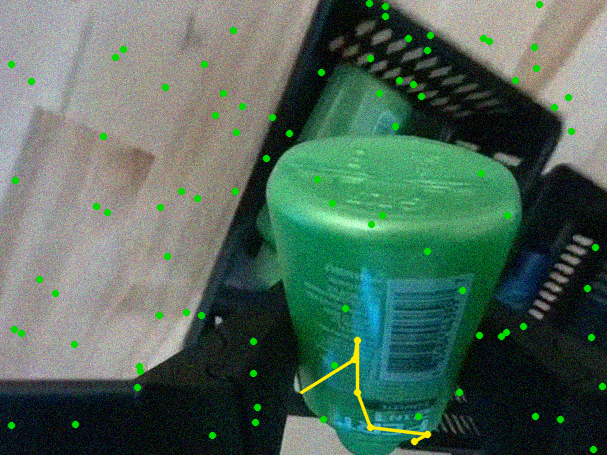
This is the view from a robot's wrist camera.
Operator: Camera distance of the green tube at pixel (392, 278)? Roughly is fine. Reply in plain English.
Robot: From the lens, the green tube at pixel (392, 278) is about 63 mm away.
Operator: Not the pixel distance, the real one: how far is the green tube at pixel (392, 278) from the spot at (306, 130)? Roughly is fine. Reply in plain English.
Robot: As the crow flies, the green tube at pixel (392, 278) to the spot at (306, 130) is 112 mm.
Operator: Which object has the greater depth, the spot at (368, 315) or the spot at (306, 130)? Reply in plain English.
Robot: Out of the spot at (368, 315) and the spot at (306, 130), the one further from the camera is the spot at (306, 130).
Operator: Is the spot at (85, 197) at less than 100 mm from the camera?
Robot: Nope.
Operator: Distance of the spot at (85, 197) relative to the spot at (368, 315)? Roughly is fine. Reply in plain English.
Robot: The spot at (368, 315) and the spot at (85, 197) are 144 mm apart.
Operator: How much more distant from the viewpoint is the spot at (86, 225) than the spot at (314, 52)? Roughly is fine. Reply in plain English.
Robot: Relative to the spot at (314, 52), the spot at (86, 225) is further back by 45 mm.
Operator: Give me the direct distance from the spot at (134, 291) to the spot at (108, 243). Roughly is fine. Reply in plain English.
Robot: The spot at (134, 291) and the spot at (108, 243) are 25 mm apart.
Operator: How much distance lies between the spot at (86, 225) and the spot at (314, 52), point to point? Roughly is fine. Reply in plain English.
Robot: The straight-line distance between the spot at (86, 225) and the spot at (314, 52) is 116 mm.
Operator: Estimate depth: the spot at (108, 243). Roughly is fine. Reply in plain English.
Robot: The spot at (108, 243) is at a depth of 179 mm.
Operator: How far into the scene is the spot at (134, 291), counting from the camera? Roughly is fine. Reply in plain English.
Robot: The spot at (134, 291) lies at roughly 190 mm from the camera.
